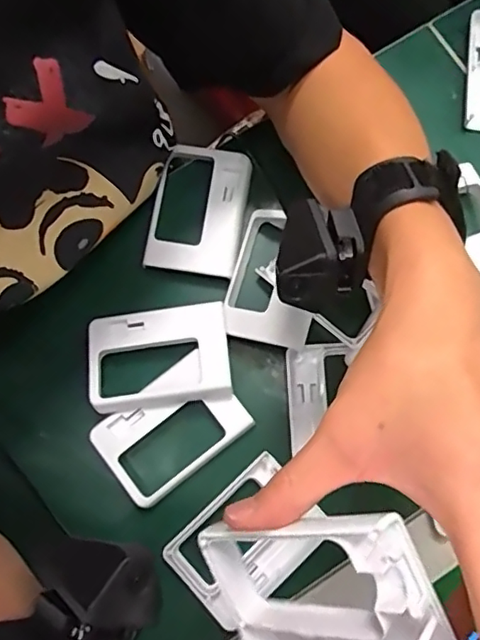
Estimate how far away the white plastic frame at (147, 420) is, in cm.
36.9
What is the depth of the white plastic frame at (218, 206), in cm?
40.0
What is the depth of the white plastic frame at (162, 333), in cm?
37.8
